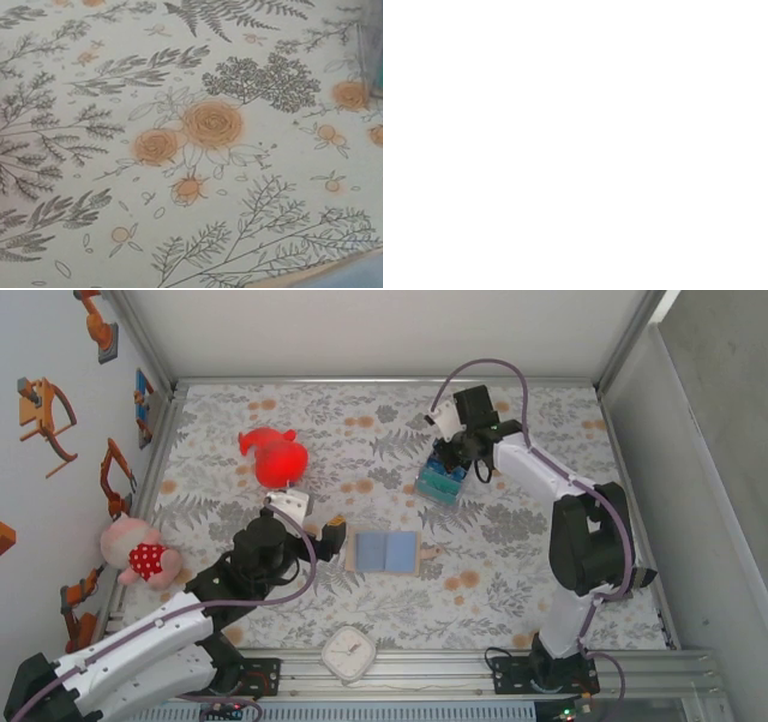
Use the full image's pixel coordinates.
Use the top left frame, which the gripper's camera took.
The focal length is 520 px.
Straight-line distance, point (82, 147) to point (85, 188) (centimetres)? Number only.
3.1
how much further is point (85, 21) than point (85, 188) from the cam
I need it in centimetres. Number only.
9.1
Check: point (39, 147) nearer than 48 centimetres to camera? Reply YES or NO.
YES.
Tell me the distance from the viewpoint to point (82, 147). I need it in centimetres. Number only.
33.9
What's the difference between how far point (82, 74) is and how far point (365, 234) is from the camera (centimetres)? Number only.
7.1
How far off is point (28, 126) from whoever took this picture (centimetres)? Number only.
34.8
